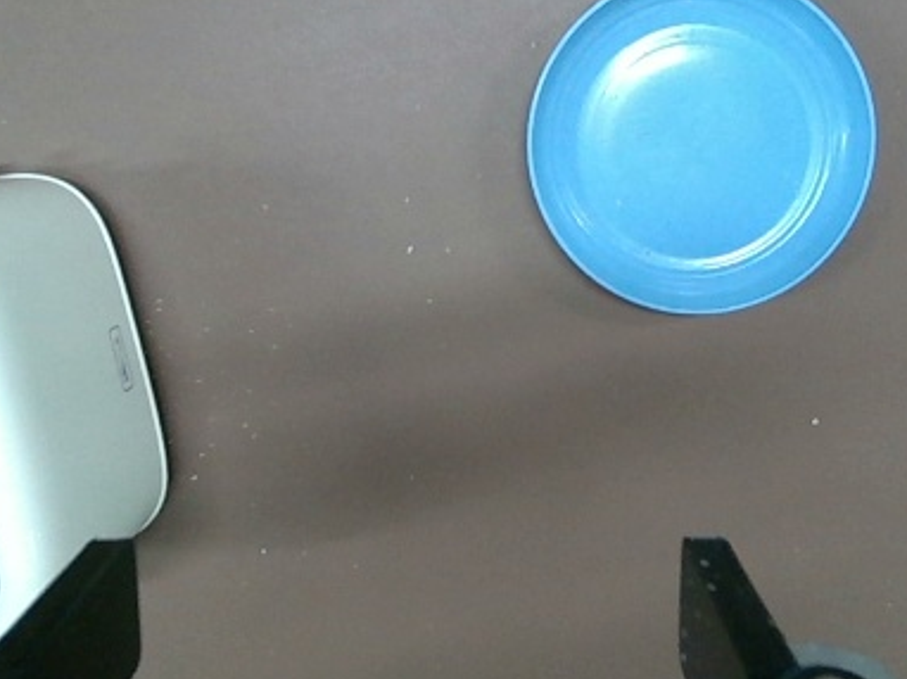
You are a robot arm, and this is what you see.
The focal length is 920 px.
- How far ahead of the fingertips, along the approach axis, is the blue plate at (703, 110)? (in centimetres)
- roughly 38.1 centimetres
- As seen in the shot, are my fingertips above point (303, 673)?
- yes
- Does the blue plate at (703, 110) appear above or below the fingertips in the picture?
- above
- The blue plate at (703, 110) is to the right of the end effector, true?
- yes
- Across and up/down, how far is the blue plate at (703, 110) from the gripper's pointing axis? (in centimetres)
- 14.6 centimetres right, 8.7 centimetres up
